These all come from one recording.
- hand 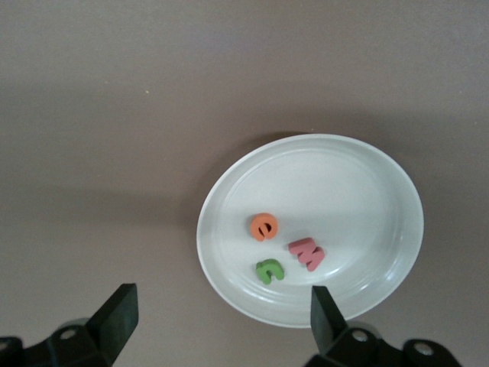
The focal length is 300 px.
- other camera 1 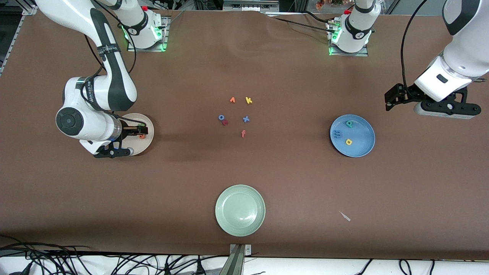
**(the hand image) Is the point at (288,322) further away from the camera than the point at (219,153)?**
yes

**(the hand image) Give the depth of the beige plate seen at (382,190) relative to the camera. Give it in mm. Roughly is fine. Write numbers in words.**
two hundred fifty-six millimetres

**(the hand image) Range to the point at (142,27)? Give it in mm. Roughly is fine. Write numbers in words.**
two hundred twenty-three millimetres

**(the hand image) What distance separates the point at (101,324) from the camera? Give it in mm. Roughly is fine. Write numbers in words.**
one hundred thirteen millimetres

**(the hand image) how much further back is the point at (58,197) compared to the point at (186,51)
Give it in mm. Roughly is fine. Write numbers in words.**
fifty millimetres

